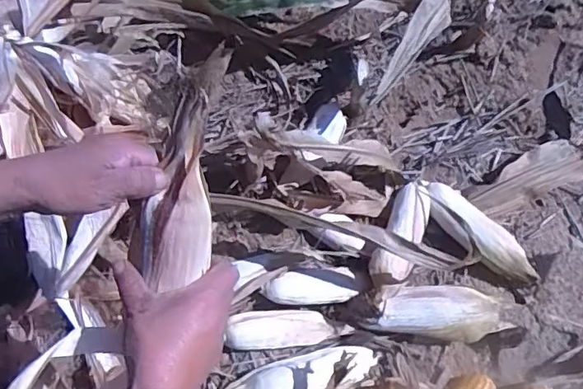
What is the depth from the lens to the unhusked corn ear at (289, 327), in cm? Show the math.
Edges: (225, 334), (354, 329)
Physical span across the view: about 20.2 cm
Apparent span = sqrt((354 - 225)^2 + (334 - 329)^2) = 129 px
Focal length: about 520 px
Distance from the camera = focal length * physical span / apparent span = 520 * 20.2 / 129 = 81.4 cm
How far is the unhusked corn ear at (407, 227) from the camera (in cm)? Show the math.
Edges: (417, 182), (376, 286)
Physical span across the view: about 17.5 cm
Apparent span = sqrt((417 - 376)^2 + (286 - 182)^2) = 112 px
Distance from the camera = focal length * physical span / apparent span = 520 * 17.5 / 112 = 81.2 cm
